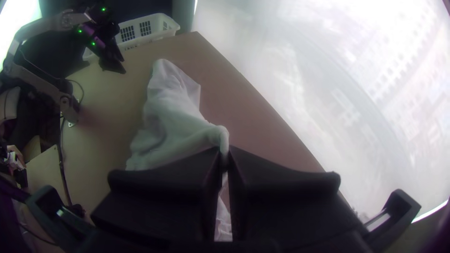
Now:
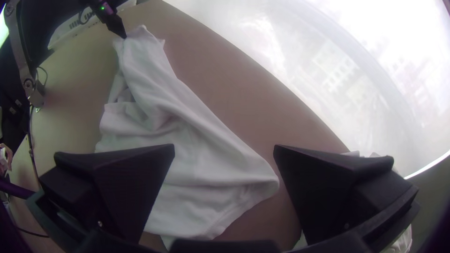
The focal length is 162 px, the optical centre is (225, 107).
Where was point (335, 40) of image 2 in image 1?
[356, 108]
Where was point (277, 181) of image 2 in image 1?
hidden
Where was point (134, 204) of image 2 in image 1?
on the gripper
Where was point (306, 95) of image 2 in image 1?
[322, 150]
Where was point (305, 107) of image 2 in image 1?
[319, 166]
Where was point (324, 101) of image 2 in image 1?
[336, 157]
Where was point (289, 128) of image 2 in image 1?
hidden
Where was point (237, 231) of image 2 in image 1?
out of view
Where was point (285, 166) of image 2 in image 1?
on the gripper
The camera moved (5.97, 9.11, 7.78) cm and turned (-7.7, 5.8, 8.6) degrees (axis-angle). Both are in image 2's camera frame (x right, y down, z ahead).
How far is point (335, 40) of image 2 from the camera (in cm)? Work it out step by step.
Same point in image 1: (356, 108)
Lens distortion: too large to triangulate
Depth ≈ 39.4 cm
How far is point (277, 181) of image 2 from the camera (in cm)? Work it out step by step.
Same point in image 1: hidden, so can't triangulate
Depth ≈ 29.8 cm
